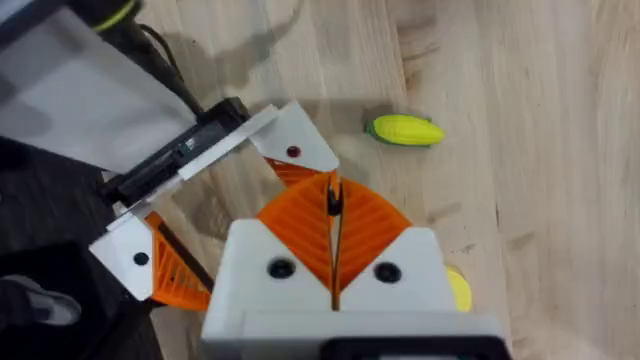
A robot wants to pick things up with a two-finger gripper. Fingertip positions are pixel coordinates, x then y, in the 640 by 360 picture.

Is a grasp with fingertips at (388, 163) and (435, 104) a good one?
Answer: Yes

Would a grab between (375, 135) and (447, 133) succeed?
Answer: No

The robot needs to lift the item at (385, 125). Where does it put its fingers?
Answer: [[399, 153], [406, 105]]

